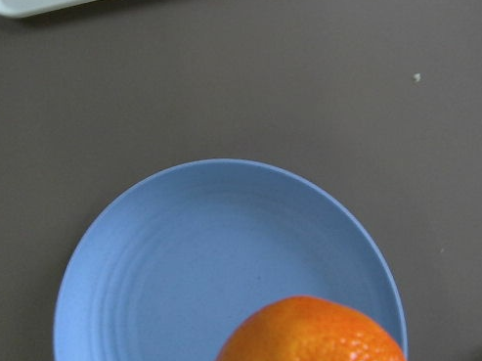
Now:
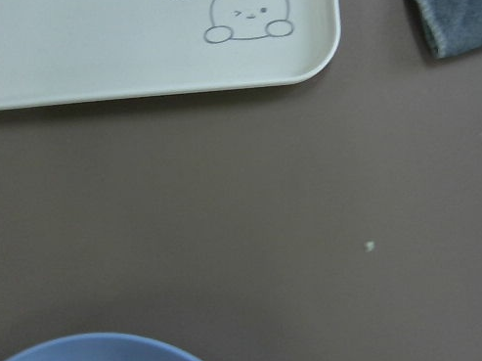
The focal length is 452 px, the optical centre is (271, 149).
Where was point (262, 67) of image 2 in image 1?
out of view
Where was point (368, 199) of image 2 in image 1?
[409, 39]
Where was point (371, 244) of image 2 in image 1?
[418, 75]
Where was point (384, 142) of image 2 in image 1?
out of view
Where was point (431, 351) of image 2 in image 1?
[480, 157]
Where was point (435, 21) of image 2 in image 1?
out of view
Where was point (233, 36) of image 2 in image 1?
out of view
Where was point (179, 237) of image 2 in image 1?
[248, 93]
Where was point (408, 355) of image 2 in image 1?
[459, 163]
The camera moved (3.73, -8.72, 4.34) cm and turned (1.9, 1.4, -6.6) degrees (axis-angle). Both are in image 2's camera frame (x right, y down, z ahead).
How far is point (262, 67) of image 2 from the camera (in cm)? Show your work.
Match in image 1: out of view, so can't triangulate
Estimated depth ≈ 29.7 cm
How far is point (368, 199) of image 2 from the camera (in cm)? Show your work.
Match in image 1: (409, 39)
Lens distortion: small
Corrected for the turn = (409, 39) rotated by (-1.9, -1.4, 6.6) degrees = (407, 71)
Disparity in y = 71 - 199 = -128 px
Pixels from centre = 71 - 149 = -78 px
Depth = (focal length · move down - pixels from centre · move ahead) / disparity = (452 · (-8.72) - (-78) · 4.34) / (-128) = (-3941.44 - (-338.52)) / (-128) = -3602.92 / (-128) = 28.1 cm
